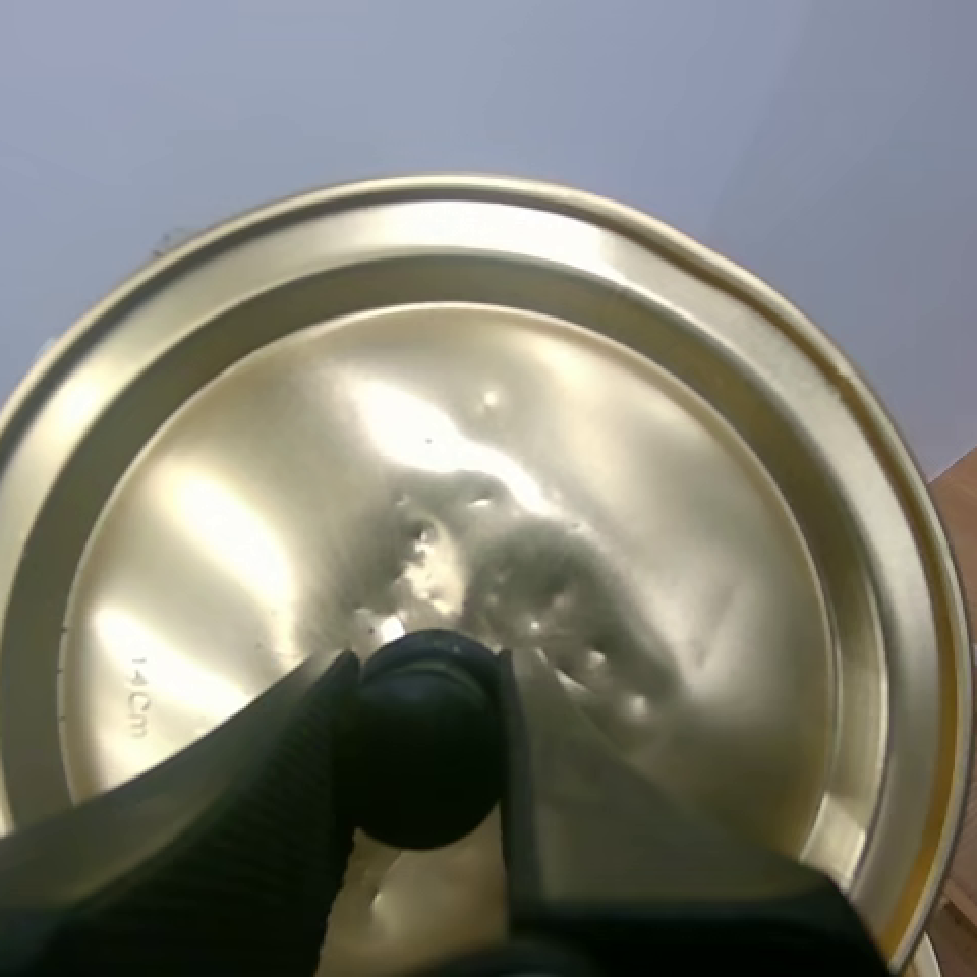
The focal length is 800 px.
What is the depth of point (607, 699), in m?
0.147
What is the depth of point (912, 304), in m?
0.513
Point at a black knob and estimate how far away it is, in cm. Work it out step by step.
Position in the image: (428, 739)
Endpoints: (421, 631), (421, 849)
Size in the image = 849 − 631 = 218 px
Physical size ≈ 3.4 cm
Distance = focal length × physical size ÷ size in the image = 800 × 3.4 ÷ 218 = 12.5 cm
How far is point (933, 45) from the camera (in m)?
0.425
